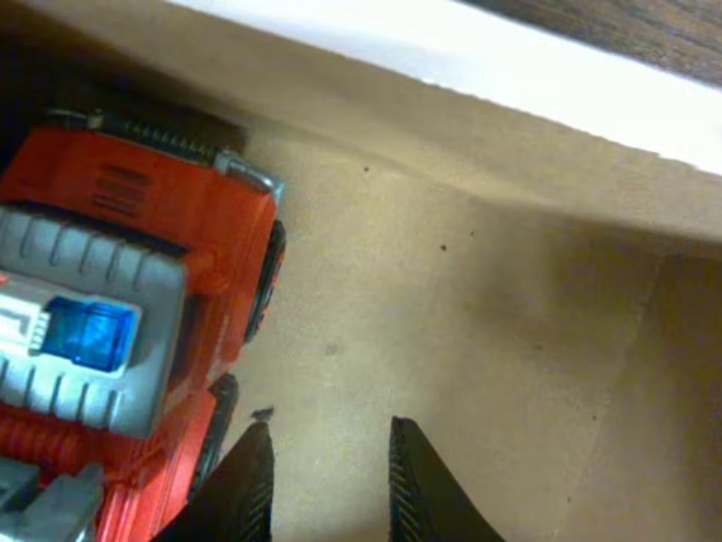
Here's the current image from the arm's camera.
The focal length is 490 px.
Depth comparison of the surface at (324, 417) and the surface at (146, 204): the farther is the surface at (324, 417).
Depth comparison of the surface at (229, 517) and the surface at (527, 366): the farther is the surface at (527, 366).
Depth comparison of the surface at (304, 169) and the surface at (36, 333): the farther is the surface at (304, 169).
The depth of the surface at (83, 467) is 70 millimetres.
